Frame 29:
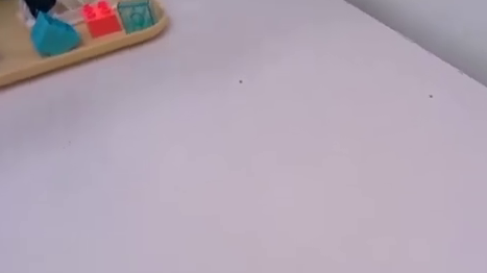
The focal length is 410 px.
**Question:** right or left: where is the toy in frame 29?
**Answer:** left

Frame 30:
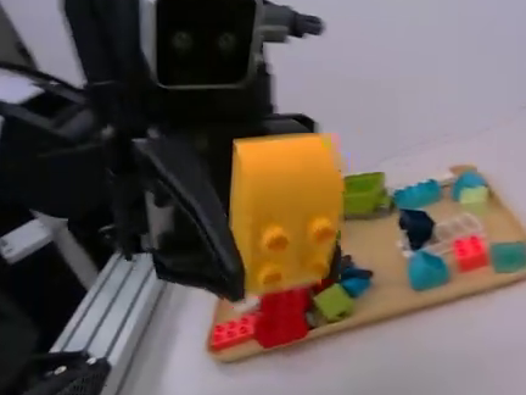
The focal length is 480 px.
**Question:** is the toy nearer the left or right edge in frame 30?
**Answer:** right

